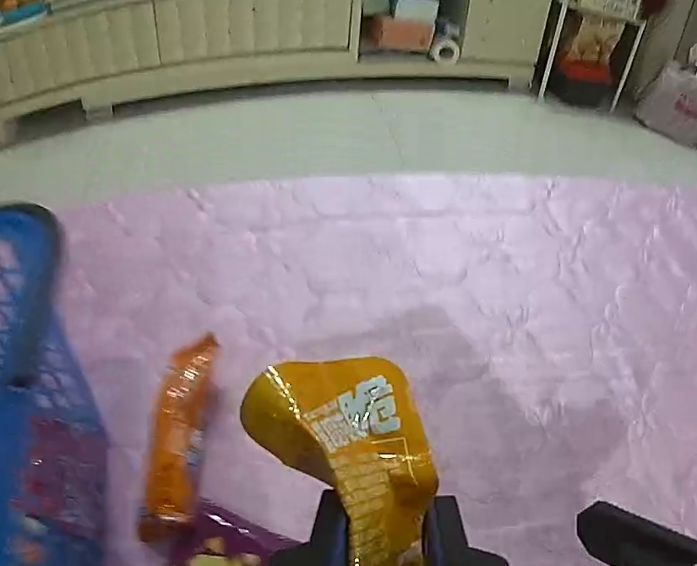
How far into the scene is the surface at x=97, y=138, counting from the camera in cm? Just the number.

128.6

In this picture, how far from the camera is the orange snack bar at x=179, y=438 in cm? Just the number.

22.4

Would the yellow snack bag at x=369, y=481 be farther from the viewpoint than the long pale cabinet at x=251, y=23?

No

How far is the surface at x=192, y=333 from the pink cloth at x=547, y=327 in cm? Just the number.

21.7

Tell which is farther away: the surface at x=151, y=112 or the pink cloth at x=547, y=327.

surface at x=151, y=112

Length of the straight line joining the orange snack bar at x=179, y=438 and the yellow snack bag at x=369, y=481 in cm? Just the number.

14.6

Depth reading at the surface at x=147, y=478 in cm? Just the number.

21.1

